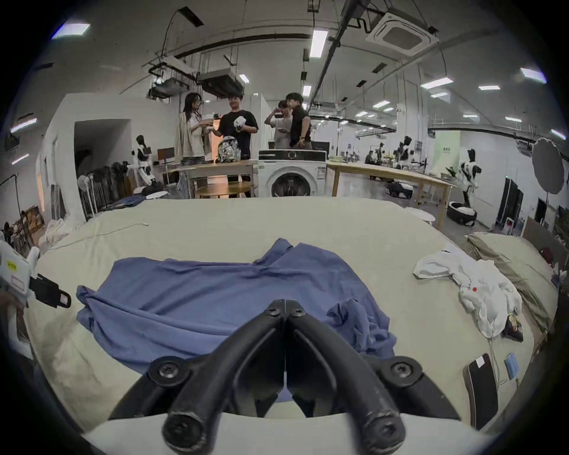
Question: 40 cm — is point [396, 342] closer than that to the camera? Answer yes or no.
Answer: yes

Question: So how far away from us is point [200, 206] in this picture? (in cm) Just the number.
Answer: 80.6

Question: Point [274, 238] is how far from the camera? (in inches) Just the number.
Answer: 20.2

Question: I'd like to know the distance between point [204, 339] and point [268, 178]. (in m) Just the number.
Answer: 1.351

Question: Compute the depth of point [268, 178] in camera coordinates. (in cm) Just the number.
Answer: 142.0

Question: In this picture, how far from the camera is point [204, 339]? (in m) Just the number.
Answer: 0.216

